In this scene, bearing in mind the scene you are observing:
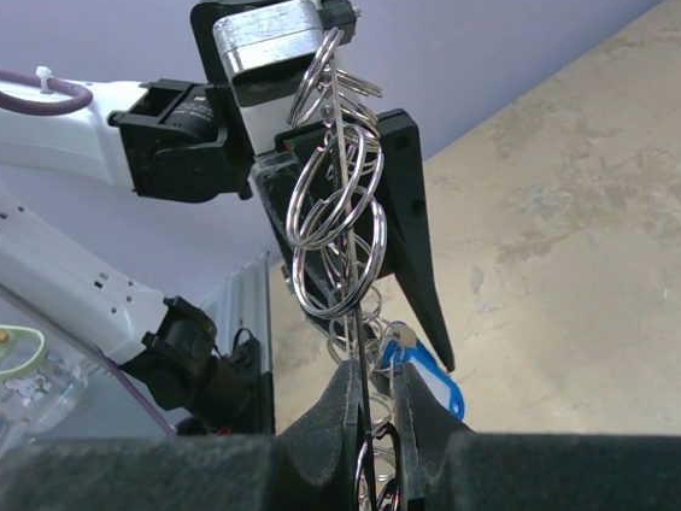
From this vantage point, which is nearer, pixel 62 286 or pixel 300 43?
pixel 300 43

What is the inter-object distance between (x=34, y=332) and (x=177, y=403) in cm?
42.8

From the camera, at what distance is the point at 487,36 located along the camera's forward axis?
2.320 feet

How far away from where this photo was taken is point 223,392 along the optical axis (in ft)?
1.855

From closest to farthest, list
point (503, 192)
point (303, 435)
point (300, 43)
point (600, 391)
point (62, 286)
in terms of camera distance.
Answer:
1. point (303, 435)
2. point (300, 43)
3. point (600, 391)
4. point (62, 286)
5. point (503, 192)

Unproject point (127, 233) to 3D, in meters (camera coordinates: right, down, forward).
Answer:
(-0.313, -0.033, 0.802)

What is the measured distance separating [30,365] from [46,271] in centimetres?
41.6

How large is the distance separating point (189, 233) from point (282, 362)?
0.961ft

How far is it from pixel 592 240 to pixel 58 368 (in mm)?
799

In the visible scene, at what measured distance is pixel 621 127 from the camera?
0.551m

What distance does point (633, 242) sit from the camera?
1.431 feet

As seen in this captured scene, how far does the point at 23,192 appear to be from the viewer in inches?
29.55

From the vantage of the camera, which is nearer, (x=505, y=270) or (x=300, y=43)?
(x=300, y=43)

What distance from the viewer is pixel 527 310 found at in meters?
0.457

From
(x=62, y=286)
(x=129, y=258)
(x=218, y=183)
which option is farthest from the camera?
(x=129, y=258)

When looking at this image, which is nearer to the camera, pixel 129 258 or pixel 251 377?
pixel 251 377

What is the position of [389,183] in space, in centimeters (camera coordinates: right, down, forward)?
(2.4, -3.4, 24.7)

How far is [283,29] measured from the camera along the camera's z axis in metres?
0.210

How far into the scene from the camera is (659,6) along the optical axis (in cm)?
67.5

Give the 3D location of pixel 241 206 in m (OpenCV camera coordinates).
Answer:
(-0.146, -0.073, 0.803)

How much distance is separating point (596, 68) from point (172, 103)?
0.562 m

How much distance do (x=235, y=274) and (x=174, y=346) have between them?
35.3 centimetres

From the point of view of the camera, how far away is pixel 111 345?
49.7 centimetres
